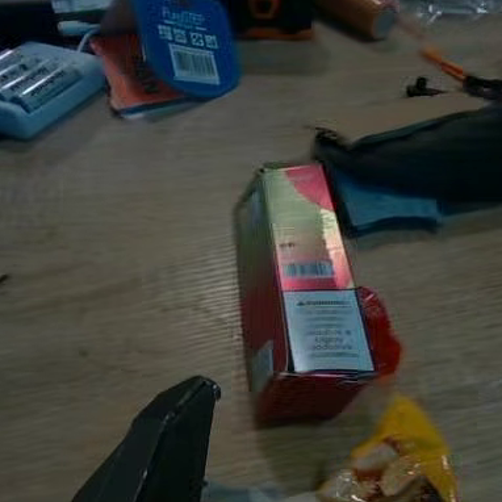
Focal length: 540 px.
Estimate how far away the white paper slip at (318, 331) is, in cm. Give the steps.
Real span ≈ 2.7 cm
Edge pixels: (287, 332), (364, 330)
Apparent span = sqrt((364 - 287)^2 + (332 - 330)^2) = 77 px
Distance = focal length * real span / apparent span = 540 * 2.7 / 77 = 18.9 cm
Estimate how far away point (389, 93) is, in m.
0.383
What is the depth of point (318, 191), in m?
0.255
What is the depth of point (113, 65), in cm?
36.8
